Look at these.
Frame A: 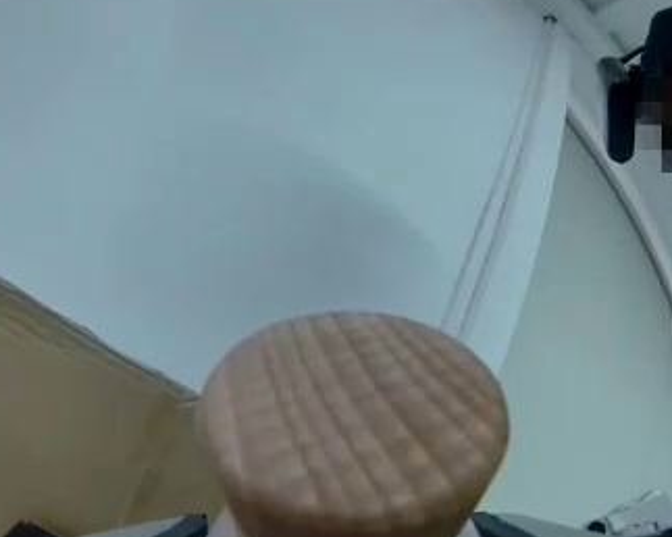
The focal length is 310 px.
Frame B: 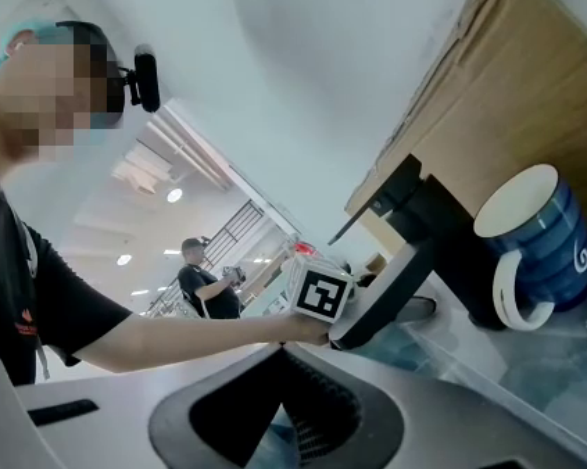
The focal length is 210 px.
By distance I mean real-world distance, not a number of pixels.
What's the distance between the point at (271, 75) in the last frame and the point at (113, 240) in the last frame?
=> 279.1 inches
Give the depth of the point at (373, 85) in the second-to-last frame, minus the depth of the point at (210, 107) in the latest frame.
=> -16.1 inches
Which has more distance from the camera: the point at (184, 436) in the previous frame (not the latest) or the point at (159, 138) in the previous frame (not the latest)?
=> The point at (159, 138) in the previous frame (not the latest)
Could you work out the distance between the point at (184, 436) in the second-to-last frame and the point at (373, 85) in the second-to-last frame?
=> 24.8 inches
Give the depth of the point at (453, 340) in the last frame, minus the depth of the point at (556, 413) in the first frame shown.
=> -20.8 inches
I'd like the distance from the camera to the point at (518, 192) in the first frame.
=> 24.0 inches
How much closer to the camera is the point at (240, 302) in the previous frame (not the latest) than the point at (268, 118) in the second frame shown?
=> 9.2 inches
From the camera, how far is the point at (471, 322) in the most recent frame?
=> 6.7 inches
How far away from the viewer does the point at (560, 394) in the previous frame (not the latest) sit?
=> 28.8 inches
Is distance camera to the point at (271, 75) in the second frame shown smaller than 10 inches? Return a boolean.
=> False
